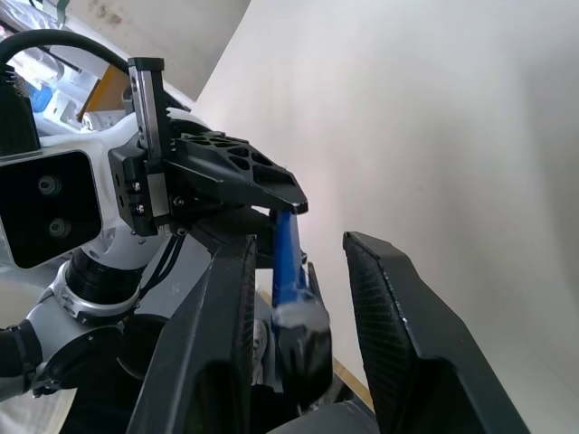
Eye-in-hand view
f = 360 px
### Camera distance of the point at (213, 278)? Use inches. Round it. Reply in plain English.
The range from the camera to the point at (213, 278) is 3 inches.

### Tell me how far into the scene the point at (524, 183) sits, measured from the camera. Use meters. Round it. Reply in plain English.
Seen from the camera, the point at (524, 183) lies at a depth of 0.18 meters.

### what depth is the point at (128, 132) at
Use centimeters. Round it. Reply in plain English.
The point at (128, 132) lies at roughly 18 centimeters from the camera.

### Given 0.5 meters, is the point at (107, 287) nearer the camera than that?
Yes

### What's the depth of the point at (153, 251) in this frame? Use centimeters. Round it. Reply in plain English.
The point at (153, 251) appears at a camera distance of 26 centimeters.

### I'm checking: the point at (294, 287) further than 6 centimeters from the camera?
Yes

